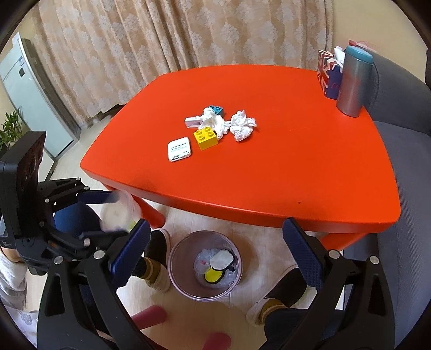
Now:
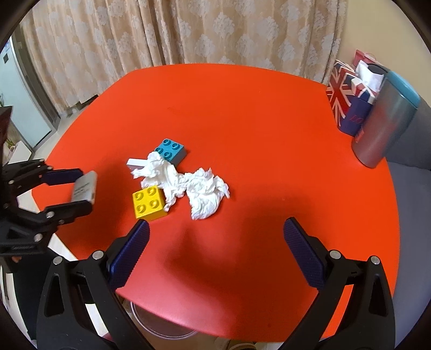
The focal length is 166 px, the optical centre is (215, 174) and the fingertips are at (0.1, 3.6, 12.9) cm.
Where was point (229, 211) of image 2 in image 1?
[257, 138]
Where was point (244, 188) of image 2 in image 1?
[264, 127]
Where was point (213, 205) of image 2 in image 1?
[247, 131]
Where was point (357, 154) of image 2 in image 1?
[341, 109]
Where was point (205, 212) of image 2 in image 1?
[244, 134]
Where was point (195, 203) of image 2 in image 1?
[236, 129]
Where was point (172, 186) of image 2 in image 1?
[220, 126]
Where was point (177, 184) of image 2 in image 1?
[223, 125]
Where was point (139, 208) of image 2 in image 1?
[200, 138]
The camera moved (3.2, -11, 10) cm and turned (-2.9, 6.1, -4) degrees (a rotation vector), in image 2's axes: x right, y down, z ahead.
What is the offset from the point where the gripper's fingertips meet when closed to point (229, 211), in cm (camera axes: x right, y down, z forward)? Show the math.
Match in image 1: (257, 138)
Lens distortion: small
With the camera's turn undone = (257, 138) rotated by (2.9, -6.1, 4) degrees = (242, 132)
Disparity in y = 132 − 211 = -79 px
Pixels from centre = 132 − 174 = -42 px
Depth = (focal length × move down − pixels from centre × move ahead) / disparity = (166 × (-11) − (-42) × 10) / (-79) = (-1826 − (-420)) / (-79) = -1406 / (-79) = 17.8 cm
Right of the camera = (x − centre x) × depth / focal length = (229 − 215) × 17.8 / 166 = 1.5 cm
Down from the camera = (y − centre y) × depth / focal length = (211 − 174) × 17.8 / 166 = 4.0 cm
Offset = (right, down, depth) − fingertips = (1.5, 4.0, 17.8) − (0.1, 3.6, 12.9) = (1.4, 0.4, 4.9) cm
Between the fingers? no
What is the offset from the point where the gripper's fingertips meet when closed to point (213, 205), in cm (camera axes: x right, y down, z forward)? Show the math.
Match in image 1: (247, 131)
Lens distortion: small
With the camera's turn undone = (247, 131) rotated by (2.9, -6.1, 4) degrees = (232, 124)
Disparity in y = 124 − 205 = -81 px
Pixels from centre = 124 − 174 = -50 px
Depth = (focal length × move down − pixels from centre × move ahead) / disparity = (166 × (-11) − (-50) × 10) / (-81) = (-1826 − (-500)) / (-81) = -1326 / (-81) = 16.4 cm
Right of the camera = (x − centre x) × depth / focal length = (213 − 215) × 16.4 / 166 = -0.2 cm
Down from the camera = (y − centre y) × depth / focal length = (205 − 174) × 16.4 / 166 = 3.1 cm
Offset = (right, down, depth) − fingertips = (-0.2, 3.1, 16.4) − (0.1, 3.6, 12.9) = (-0.3, -0.5, 3.5) cm
Between the fingers? no
